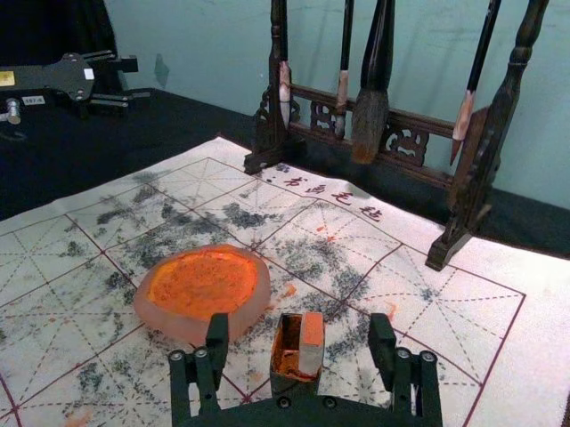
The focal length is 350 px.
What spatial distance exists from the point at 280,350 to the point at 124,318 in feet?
0.428

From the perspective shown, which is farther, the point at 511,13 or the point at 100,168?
the point at 100,168

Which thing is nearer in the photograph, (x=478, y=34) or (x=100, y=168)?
(x=478, y=34)

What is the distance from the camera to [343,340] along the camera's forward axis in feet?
0.785

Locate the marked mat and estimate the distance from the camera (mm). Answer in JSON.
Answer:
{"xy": [374, 285], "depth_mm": 273}

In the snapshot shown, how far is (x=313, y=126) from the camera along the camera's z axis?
40.4 centimetres

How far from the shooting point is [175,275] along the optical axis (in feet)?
0.910

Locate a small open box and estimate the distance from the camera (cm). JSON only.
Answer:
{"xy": [294, 385], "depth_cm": 18.0}

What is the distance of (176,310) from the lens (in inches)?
9.62

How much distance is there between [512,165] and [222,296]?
33.8cm

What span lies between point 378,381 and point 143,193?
1.077ft

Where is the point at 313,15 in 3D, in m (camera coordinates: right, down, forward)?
(0.042, -0.272, 0.477)

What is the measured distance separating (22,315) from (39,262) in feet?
0.206

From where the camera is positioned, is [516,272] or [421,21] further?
[421,21]

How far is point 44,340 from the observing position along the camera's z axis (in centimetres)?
24.7

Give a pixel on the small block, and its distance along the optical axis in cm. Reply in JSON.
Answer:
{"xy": [311, 345], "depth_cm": 16.3}

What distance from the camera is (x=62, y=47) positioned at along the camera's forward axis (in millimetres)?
844

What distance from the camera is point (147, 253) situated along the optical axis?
32.2cm

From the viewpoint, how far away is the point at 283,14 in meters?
0.355

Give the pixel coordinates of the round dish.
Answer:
(200,326)

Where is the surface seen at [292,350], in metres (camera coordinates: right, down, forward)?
(0.006, 0.085, 0.218)
